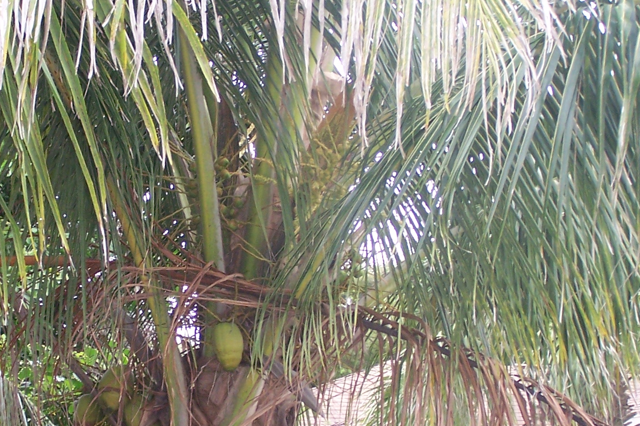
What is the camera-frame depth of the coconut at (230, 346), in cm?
1100.0
